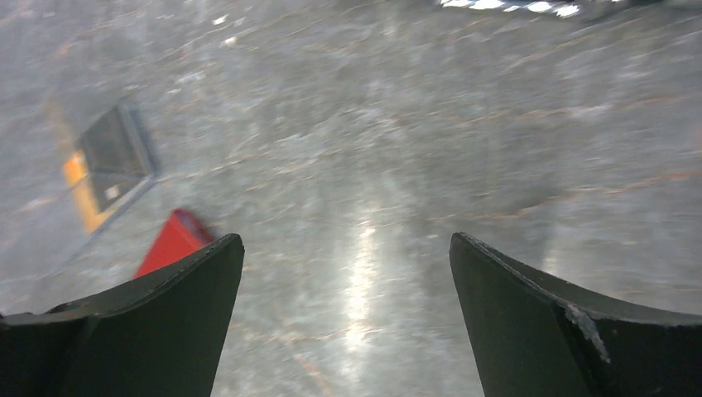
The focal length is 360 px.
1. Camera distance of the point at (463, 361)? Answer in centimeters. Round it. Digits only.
22
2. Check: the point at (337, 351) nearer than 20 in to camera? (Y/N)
Y
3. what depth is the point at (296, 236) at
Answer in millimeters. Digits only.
272
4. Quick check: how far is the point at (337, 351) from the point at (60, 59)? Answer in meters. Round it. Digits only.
0.44
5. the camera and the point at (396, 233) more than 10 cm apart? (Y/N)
Y
